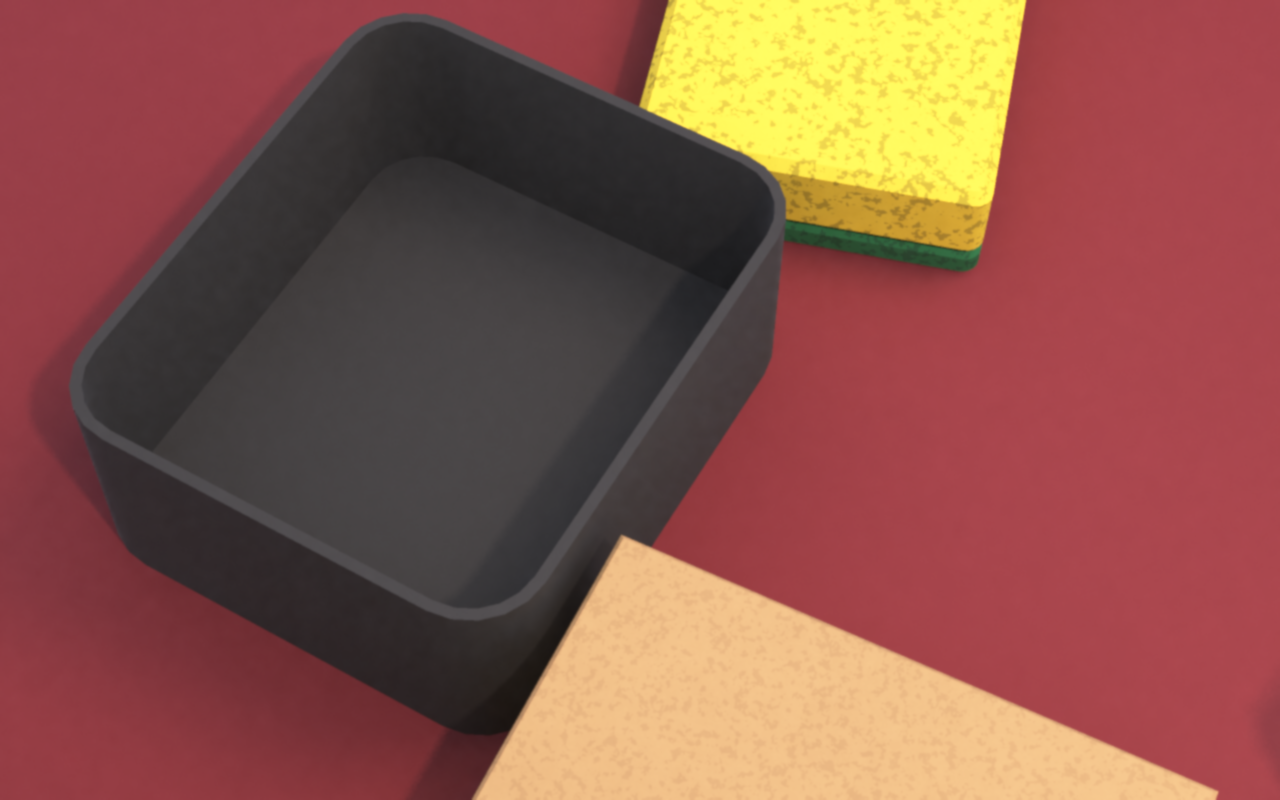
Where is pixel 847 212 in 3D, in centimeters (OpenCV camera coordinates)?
(4.0, -3.6, 45.4)

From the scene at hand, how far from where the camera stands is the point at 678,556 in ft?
1.403

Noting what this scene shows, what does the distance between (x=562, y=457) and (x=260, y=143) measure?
0.079 meters

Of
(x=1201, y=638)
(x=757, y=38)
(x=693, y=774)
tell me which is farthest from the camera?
(x=757, y=38)

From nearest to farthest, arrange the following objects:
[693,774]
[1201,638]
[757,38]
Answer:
[693,774], [1201,638], [757,38]

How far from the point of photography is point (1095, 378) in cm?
44.9

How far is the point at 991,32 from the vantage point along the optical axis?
46.5 cm

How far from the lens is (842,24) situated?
46.6cm

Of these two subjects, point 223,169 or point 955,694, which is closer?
point 955,694

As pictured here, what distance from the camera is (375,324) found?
17.75 inches

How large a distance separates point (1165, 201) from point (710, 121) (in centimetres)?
9.6

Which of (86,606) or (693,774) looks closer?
(693,774)

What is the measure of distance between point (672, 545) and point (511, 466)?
0.033 metres

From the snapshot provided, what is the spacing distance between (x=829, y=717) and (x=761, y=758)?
0.013 m

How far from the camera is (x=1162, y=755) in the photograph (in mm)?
407

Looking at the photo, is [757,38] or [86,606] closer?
[86,606]

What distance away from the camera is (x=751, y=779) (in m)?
0.362

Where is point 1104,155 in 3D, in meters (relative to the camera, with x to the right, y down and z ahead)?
(0.095, -0.050, 0.479)

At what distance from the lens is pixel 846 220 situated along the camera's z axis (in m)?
0.456

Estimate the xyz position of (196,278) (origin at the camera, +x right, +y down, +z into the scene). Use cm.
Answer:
(-8.0, -2.2, 42.1)

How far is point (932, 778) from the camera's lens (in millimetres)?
362

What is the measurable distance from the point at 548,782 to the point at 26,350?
0.153 m
